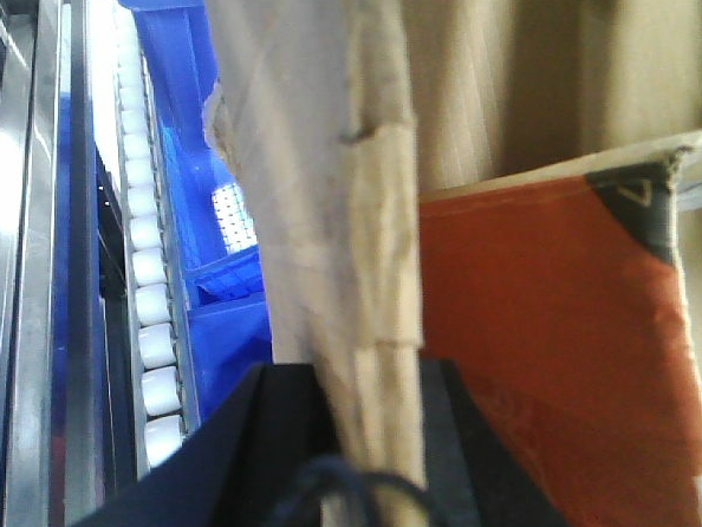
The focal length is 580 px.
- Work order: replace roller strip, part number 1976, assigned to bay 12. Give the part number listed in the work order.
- The part number is 1976.
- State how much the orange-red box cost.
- I can't tell its price from the photo.
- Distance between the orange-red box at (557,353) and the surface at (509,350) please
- 0.023 m
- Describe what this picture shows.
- A close-up view past black gripper jaws shows a brown cardboard edge, an orange-red box on the right, and blue plastic bins beside white rollers and metal rails on the left.
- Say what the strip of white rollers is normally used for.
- Letting bins or boxes slide along easily.
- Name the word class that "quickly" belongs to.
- Adverb.
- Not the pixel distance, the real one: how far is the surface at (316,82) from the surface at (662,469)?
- 0.115 m
